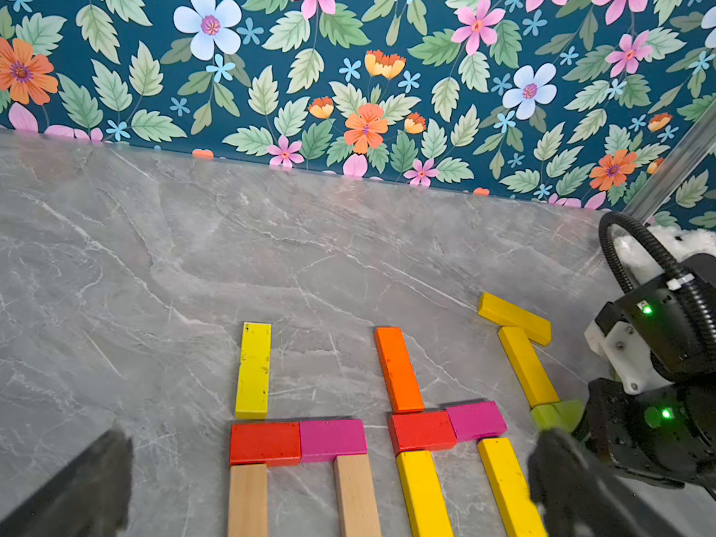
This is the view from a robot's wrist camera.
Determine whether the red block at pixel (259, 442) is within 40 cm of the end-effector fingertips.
yes
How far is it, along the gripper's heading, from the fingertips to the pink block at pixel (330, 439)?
About 18.4 cm.
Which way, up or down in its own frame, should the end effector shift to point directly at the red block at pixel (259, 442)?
To aim directly at the red block at pixel (259, 442), the end effector must shift, in its own frame, down.
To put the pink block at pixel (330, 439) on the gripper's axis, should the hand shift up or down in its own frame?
In the gripper's own frame, pointing straight at the pink block at pixel (330, 439) requires the gripper to move down.
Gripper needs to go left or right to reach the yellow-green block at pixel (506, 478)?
Confirmed: right.
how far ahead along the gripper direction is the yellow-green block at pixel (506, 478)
I'd say 17.6 cm.
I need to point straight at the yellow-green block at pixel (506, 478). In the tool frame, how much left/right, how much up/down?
Shift 15.4 cm to the right and 28.9 cm down.
